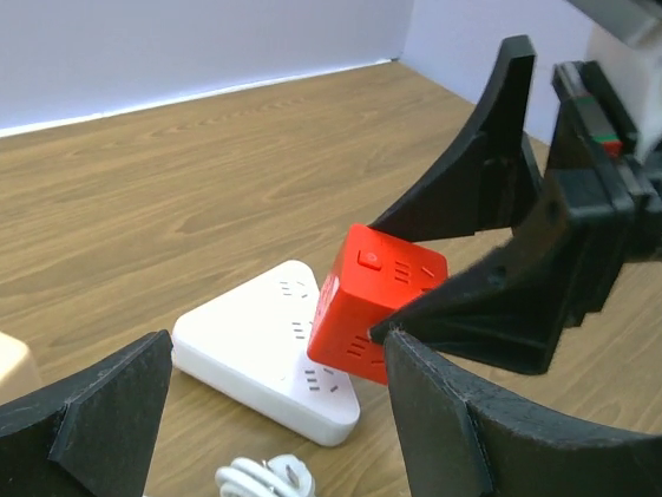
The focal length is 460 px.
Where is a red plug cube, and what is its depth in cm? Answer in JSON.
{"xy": [380, 272], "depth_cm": 24.0}
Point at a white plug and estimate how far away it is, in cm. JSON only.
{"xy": [241, 342], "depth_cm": 30.8}
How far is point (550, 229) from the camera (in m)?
0.15
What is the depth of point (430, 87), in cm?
76.0
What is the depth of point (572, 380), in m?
0.38
